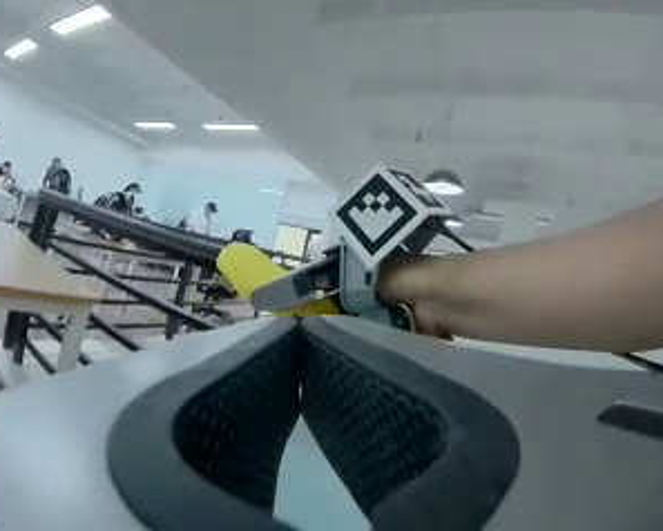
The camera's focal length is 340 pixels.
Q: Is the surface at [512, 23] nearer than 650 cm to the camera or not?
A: yes
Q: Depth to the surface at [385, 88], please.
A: Around 419.1 cm.
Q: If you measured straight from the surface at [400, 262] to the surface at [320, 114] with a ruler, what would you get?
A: Around 409.6 cm.
